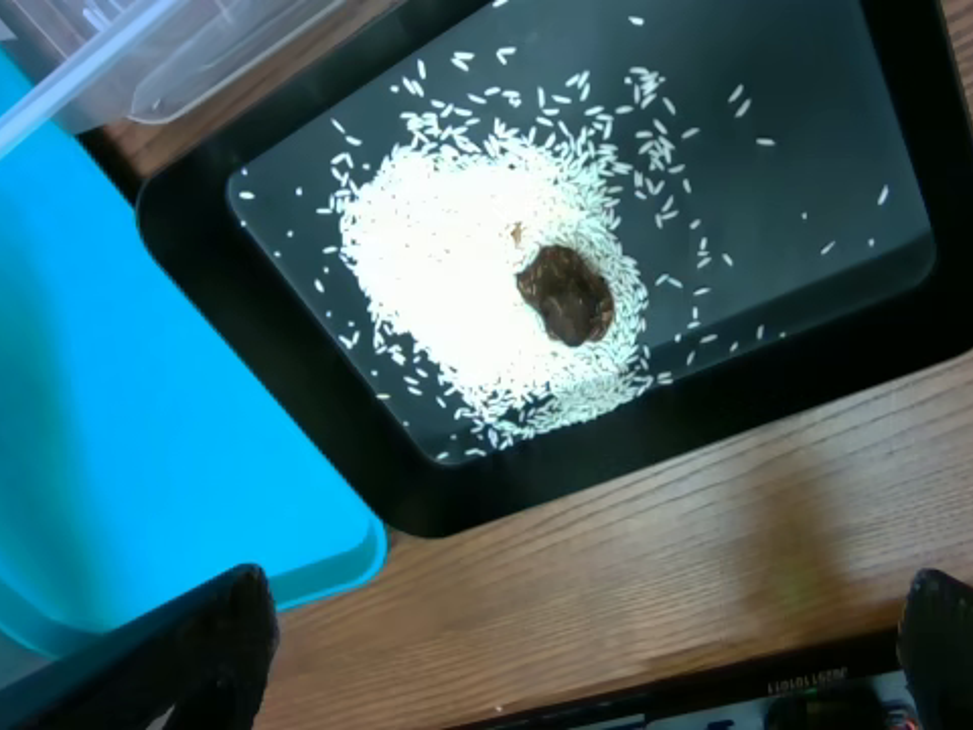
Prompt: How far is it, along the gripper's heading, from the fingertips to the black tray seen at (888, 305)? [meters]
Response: Around 0.176 meters to go.

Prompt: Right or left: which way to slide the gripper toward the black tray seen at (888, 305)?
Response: I'm going with right.

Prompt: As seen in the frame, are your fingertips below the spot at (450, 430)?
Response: Yes.

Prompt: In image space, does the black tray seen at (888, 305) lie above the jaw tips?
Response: Yes.

